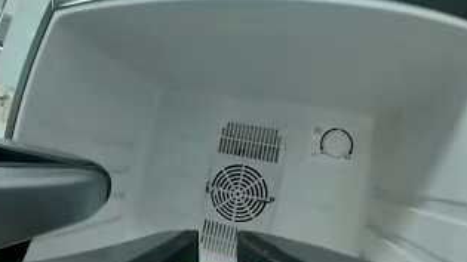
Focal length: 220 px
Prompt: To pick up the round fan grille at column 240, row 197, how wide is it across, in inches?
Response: 3.4

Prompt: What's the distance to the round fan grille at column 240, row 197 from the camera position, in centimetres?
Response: 31.1

